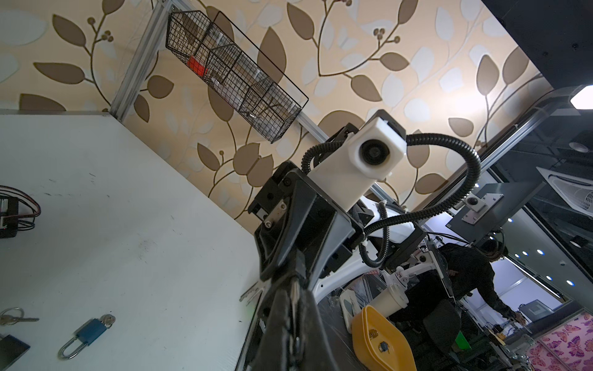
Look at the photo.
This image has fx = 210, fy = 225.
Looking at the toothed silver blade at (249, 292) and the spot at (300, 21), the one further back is the spot at (300, 21).
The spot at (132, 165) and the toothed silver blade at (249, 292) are 47 centimetres apart.
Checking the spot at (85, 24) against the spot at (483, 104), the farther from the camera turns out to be the spot at (483, 104).
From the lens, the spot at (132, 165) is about 59 centimetres away.
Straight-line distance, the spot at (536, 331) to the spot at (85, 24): 389 centimetres.
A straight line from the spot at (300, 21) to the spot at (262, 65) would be 16 centimetres long.
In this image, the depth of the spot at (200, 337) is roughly 41 centimetres.
